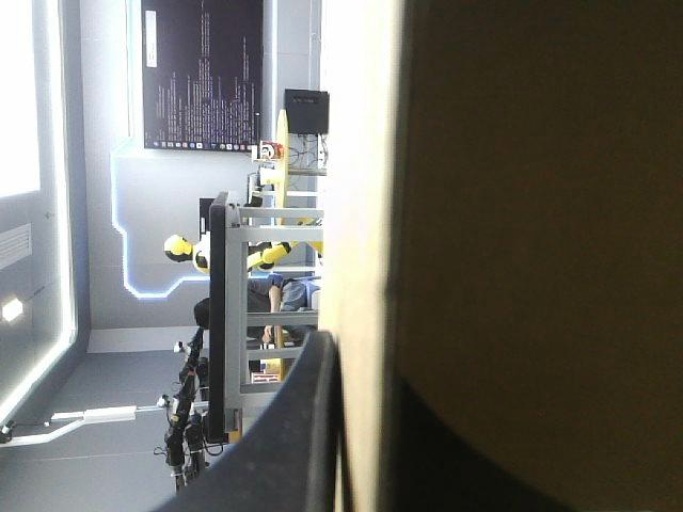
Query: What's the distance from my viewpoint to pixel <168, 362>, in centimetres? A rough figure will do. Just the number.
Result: 490
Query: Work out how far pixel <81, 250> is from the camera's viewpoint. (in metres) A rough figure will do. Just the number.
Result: 4.98
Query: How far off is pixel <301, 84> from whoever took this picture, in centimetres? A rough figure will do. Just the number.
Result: 532
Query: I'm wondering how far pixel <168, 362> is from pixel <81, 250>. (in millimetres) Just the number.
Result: 1328
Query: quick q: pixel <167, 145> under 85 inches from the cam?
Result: nope
